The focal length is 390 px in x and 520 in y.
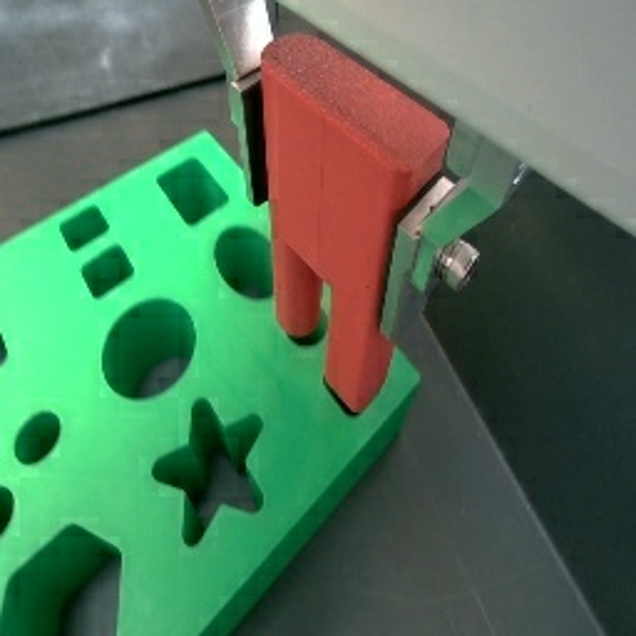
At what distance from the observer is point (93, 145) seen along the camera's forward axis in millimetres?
388

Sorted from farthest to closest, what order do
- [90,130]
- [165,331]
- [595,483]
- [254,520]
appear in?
[90,130] → [165,331] → [595,483] → [254,520]

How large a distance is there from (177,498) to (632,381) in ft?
0.730

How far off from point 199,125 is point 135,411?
0.279 meters

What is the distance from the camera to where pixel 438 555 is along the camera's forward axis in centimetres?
22.2

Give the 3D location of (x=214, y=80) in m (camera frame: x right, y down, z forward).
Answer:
(-0.110, -0.206, 0.445)

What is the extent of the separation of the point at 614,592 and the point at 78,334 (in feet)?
1.022

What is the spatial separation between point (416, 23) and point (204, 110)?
15.49 inches

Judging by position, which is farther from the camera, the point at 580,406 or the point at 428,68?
the point at 580,406

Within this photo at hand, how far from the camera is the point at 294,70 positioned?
4.81 inches

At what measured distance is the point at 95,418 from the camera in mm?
202

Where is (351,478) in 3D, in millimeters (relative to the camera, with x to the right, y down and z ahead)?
(23, 69, 221)

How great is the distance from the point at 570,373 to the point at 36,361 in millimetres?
296

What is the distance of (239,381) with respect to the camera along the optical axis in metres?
0.214

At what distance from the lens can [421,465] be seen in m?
0.246

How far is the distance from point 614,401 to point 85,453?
266 mm

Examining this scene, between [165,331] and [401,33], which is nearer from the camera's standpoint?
[401,33]

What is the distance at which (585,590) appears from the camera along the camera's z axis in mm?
212

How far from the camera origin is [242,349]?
224 millimetres

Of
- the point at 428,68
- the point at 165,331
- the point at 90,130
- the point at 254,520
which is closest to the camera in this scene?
the point at 428,68

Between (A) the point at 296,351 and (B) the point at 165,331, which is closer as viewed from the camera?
(A) the point at 296,351

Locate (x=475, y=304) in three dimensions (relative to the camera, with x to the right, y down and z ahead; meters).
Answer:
(0.111, -0.007, 0.259)

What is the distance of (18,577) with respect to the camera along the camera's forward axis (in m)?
0.171
